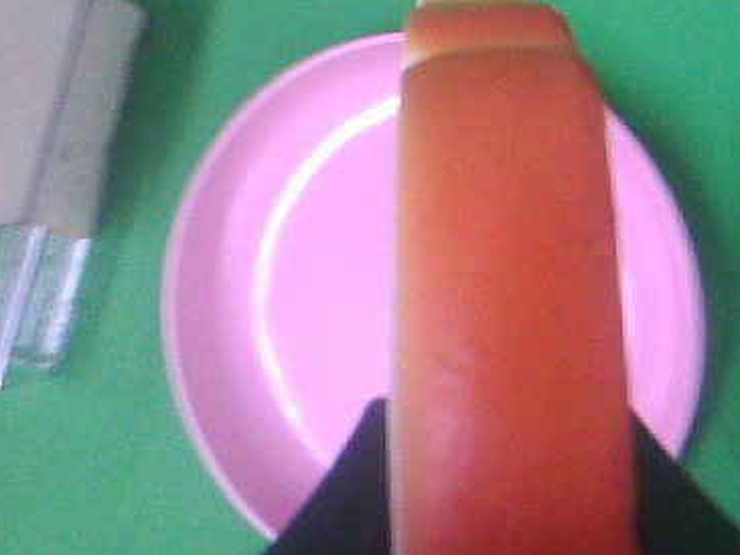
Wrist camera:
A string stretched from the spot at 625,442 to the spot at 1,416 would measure 17.2in.
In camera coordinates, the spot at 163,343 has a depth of 17.6in.
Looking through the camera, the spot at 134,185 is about 17.9in away.
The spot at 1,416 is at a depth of 18.7in.
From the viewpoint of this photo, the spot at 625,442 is 3.1in away.
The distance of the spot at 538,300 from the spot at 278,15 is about 14.9in.
